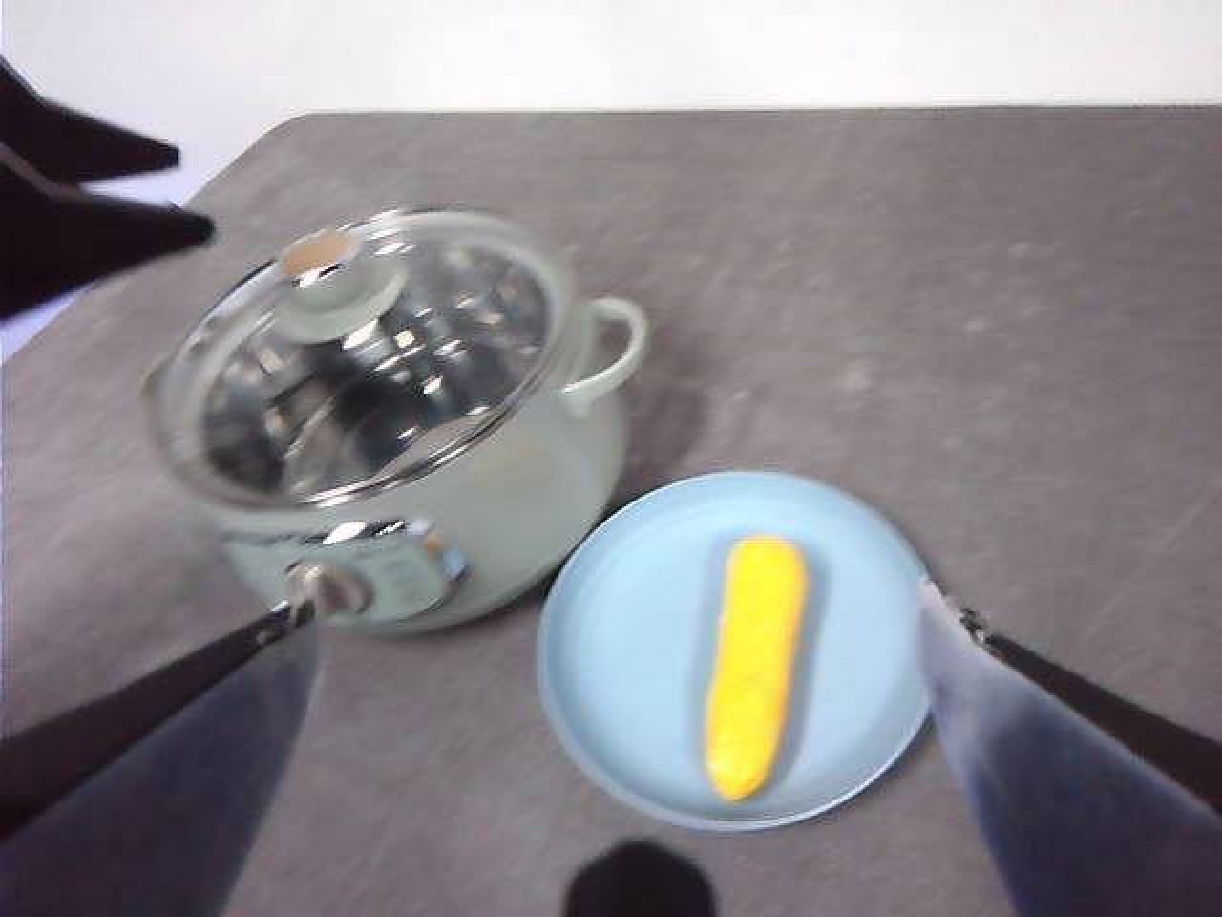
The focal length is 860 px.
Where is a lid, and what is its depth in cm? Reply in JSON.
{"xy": [373, 352], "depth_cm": 56.2}
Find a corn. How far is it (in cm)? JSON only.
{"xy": [755, 660], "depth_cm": 40.3}
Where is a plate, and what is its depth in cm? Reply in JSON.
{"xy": [611, 669], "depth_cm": 45.3}
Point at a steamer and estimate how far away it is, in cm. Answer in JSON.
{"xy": [499, 480], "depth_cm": 42.1}
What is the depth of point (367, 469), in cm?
54.9
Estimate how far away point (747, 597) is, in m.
0.424
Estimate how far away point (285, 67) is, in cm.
98.5
